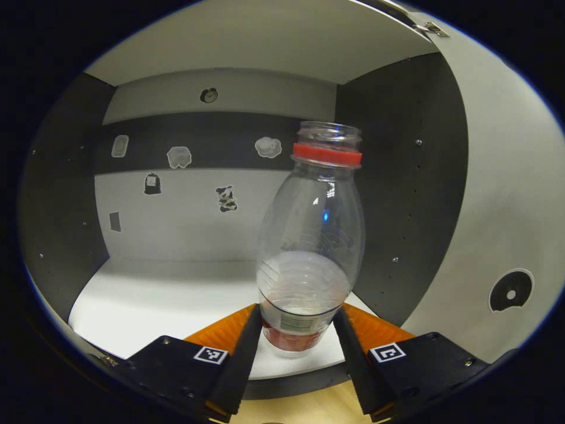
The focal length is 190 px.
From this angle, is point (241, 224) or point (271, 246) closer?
point (271, 246)

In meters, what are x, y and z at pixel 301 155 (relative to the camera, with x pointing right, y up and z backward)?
(0.008, 0.027, -0.076)

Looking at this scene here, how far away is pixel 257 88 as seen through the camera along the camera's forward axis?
28.2 cm

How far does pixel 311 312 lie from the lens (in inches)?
3.39

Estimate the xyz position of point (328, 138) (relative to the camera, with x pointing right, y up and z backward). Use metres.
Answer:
(0.018, 0.034, -0.069)

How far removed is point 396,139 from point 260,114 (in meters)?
0.237

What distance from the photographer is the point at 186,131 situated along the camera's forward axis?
0.280 m

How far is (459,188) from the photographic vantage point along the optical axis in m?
0.114

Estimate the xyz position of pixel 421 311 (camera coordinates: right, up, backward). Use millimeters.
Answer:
(144, -120, -132)

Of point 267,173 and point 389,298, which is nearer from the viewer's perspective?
point 389,298

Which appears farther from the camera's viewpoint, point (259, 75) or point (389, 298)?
point (259, 75)

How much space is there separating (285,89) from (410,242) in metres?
0.362

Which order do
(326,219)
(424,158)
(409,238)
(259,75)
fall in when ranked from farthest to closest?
(259,75) > (409,238) > (424,158) > (326,219)

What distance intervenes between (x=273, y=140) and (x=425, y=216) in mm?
283

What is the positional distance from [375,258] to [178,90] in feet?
1.553

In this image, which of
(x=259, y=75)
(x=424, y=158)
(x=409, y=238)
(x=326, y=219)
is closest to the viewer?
(x=326, y=219)

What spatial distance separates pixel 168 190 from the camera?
1.006 ft

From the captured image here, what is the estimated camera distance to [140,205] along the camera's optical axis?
0.972 feet

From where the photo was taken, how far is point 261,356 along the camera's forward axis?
0.488 ft

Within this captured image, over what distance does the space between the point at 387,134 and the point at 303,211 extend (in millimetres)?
219

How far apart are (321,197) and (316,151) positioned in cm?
2.2

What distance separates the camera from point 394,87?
171 millimetres

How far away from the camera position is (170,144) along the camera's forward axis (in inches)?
11.01
